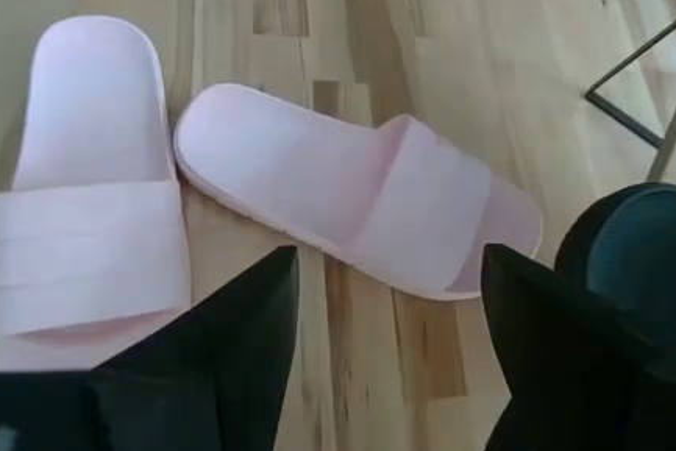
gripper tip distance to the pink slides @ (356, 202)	0.208 m
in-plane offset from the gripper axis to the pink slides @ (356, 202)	left: 0.007 m; down: 0.069 m
